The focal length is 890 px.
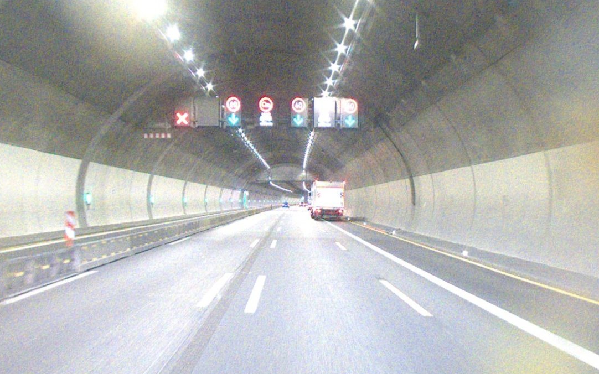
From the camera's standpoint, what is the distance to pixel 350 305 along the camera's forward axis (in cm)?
1384

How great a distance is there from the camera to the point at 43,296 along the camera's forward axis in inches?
543

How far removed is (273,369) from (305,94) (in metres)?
47.4

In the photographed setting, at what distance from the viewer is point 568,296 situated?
1634cm

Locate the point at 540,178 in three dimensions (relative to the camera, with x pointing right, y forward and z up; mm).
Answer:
(6959, 25682, 231)

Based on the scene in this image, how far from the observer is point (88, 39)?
28.9 meters

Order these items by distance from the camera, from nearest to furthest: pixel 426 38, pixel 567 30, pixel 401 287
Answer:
1. pixel 401 287
2. pixel 567 30
3. pixel 426 38

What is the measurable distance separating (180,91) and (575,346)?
3814cm

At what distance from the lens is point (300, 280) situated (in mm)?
17943

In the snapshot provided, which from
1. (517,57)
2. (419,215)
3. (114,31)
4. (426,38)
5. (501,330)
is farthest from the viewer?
(419,215)

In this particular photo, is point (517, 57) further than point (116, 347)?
Yes

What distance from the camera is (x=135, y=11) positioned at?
29.1 metres

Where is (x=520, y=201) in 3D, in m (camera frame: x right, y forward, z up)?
(6.93, 27.89, -0.42)

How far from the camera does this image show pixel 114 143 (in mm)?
45020

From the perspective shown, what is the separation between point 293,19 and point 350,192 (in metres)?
45.9

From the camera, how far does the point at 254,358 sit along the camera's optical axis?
8977 mm

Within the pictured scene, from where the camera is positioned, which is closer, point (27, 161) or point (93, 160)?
point (27, 161)

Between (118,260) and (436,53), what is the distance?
12.5 m

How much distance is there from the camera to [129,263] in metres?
21.7

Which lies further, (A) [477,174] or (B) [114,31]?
(A) [477,174]

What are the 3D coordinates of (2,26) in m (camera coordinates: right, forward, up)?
(-7.66, 23.25, 3.93)

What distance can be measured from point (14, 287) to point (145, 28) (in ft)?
59.0

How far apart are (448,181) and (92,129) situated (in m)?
16.0
